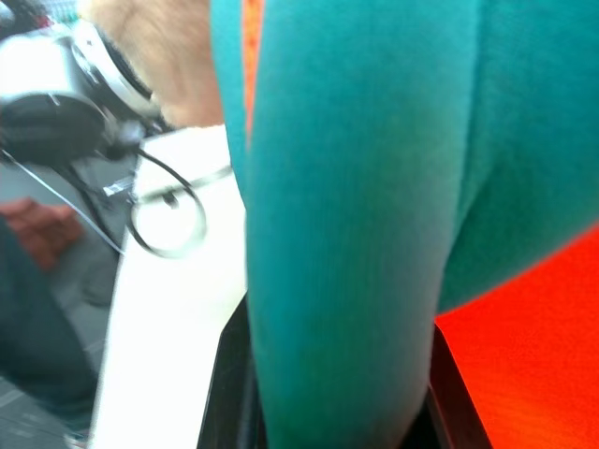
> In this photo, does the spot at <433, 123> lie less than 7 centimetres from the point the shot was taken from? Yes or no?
yes
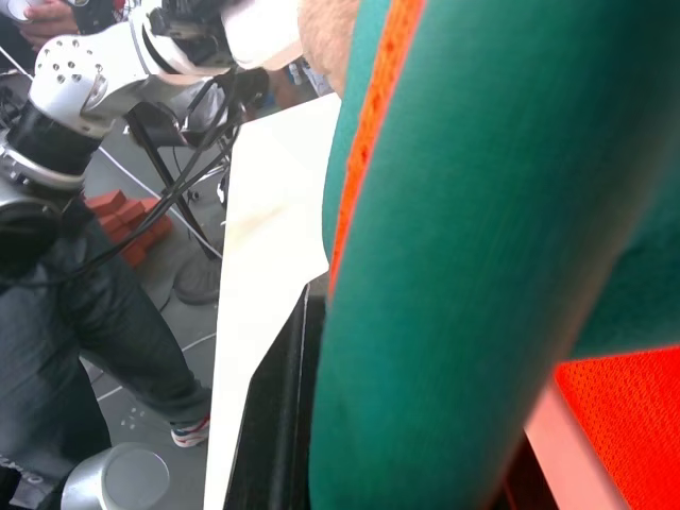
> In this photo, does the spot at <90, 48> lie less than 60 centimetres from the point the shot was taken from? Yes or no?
yes
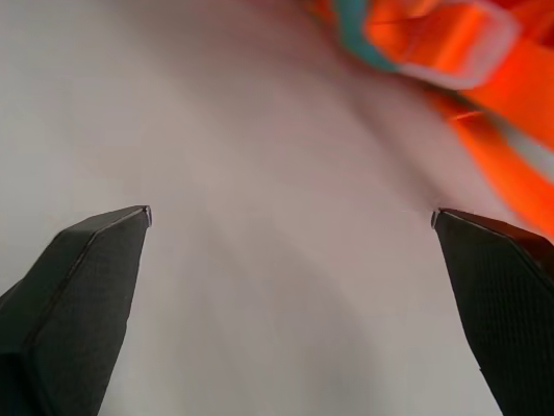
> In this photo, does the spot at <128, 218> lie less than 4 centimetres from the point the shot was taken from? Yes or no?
no
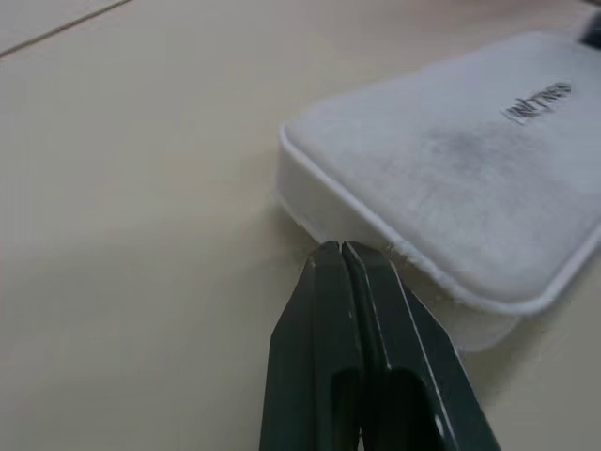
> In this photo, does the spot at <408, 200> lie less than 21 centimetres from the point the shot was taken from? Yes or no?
yes
